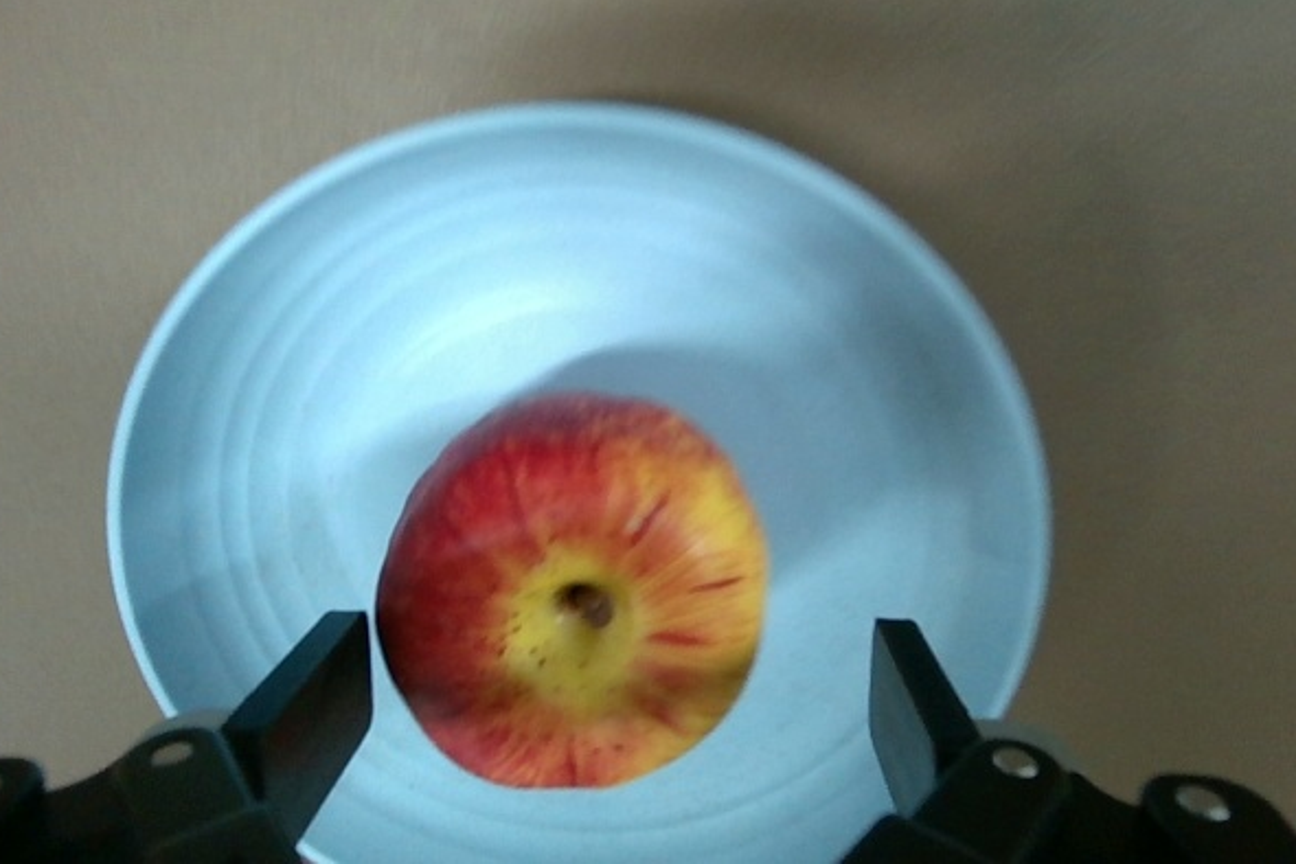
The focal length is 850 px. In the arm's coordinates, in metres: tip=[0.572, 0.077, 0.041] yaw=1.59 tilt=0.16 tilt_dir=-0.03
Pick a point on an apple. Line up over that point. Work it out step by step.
Apple: pixel (575, 584)
Going straight down, the gripper lands at: (622, 668)
Offset right in the image ≈ -0.005 m
Offset up in the image ≈ 0.026 m
Image right, in the arm's axes = (cos(yaw), sin(yaw)) = (cos(1.59), sin(1.59)) = (-0.019, 1.000)
Image up, in the arm's axes = (-sin(yaw), cos(yaw)) = (-1.000, -0.019)
Move = offset right × image right + offset up × image up = -0.005 × (-0.019, 1.000) + 0.026 × (-1.000, -0.019) = (-0.026, -0.005) m
Target = tip + move = (0.572, 0.077) + (-0.026, -0.005) = (0.546, 0.072) m
Length of the move = √((-0.026)² + (-0.005)²) = 0.026 m
Lined up before moving (within 0.02 m)? 0.026 ≥ 0.02, so no
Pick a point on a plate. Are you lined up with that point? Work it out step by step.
Plate: pixel (845, 362)
Going straight down, the gripper lands at: (622, 668)
Offset right in the image ≈ 0.048 m
Offset up in the image ≈ 0.050 m
Image right, in the arm's axes = (cos(yaw), sin(yaw)) = (cos(1.59), sin(1.59)) = (-0.019, 1.000)
Image up, in the arm's axes = (-sin(yaw), cos(yaw)) = (-1.000, -0.019)
Move = offset right × image right + offset up × image up = 0.048 × (-0.019, 1.000) + 0.050 × (-1.000, -0.019) = (-0.051, 0.047) m
Target = tip + move = (0.572, 0.077) + (-0.051, 0.047) = (0.521, 0.124) m
Length of the move = √((-0.051)² + 0.047²) = 0.069 m
Lined up (within 0.02 m)? 0.069 ≥ 0.02, so no
